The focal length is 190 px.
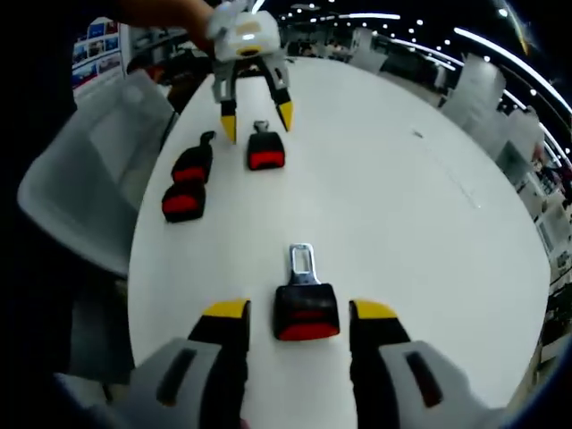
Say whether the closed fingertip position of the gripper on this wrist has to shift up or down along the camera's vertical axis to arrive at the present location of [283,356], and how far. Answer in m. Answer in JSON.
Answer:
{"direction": "down", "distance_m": 0.052}

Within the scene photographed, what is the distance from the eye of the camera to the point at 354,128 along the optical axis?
0.357 m

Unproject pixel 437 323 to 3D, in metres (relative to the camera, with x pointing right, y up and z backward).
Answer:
(0.159, -0.115, -0.135)

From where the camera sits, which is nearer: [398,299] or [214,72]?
[398,299]

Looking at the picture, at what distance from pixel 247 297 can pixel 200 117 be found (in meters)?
0.416

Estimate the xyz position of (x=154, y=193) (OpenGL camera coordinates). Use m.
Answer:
(-0.200, 0.036, -0.219)

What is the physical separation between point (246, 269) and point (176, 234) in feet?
0.308

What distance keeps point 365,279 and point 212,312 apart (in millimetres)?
143

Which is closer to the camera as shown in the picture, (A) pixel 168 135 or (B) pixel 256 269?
(B) pixel 256 269

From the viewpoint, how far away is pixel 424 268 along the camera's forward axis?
0.175 metres

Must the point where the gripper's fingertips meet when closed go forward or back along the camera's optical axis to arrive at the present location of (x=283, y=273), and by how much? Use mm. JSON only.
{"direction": "forward", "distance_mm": 44}

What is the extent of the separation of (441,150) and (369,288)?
1.519 feet

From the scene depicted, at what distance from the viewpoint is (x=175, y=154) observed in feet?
0.902

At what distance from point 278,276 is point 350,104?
0.522 metres

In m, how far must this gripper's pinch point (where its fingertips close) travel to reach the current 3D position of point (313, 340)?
0.045

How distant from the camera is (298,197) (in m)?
0.225

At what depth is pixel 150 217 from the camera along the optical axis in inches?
7.68

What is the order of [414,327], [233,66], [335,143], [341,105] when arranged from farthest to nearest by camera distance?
[341,105] > [335,143] > [233,66] > [414,327]

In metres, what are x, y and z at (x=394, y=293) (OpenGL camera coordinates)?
(0.104, -0.076, -0.160)

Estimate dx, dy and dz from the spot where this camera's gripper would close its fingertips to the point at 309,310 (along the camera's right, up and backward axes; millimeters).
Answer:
(9, -6, 0)

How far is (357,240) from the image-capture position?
19.4 centimetres

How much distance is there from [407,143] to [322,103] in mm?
249

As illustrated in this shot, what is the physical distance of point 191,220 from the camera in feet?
0.647

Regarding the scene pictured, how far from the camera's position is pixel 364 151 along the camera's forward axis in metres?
0.302

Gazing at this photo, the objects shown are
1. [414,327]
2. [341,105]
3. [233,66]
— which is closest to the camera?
[414,327]

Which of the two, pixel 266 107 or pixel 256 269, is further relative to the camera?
pixel 266 107

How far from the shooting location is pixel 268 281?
0.165 m
